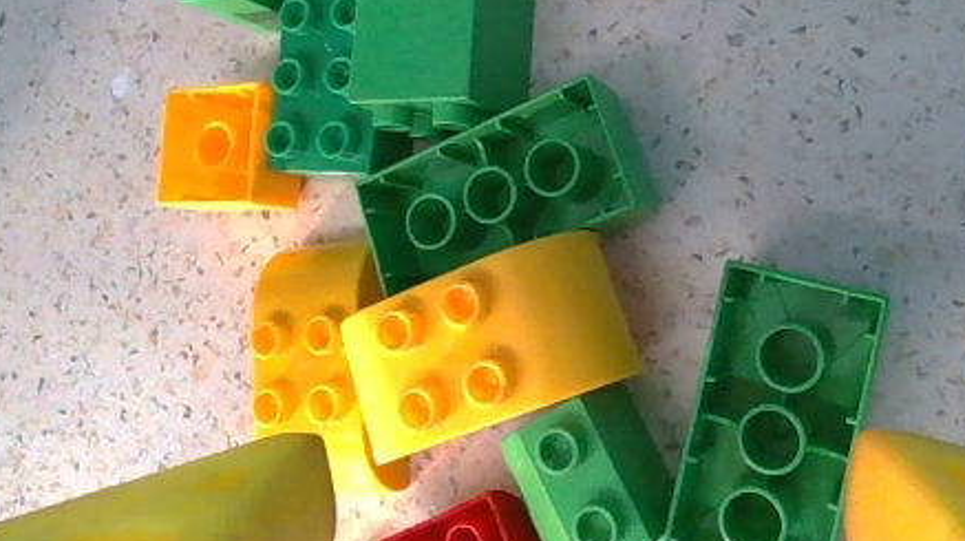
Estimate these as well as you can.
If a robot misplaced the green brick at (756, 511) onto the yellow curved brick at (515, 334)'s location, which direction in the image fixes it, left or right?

Right

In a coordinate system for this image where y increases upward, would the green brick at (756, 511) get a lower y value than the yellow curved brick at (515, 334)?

Yes

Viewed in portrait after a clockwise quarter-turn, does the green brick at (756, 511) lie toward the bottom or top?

Bottom

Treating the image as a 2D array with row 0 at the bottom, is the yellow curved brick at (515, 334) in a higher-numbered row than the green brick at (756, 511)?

Yes

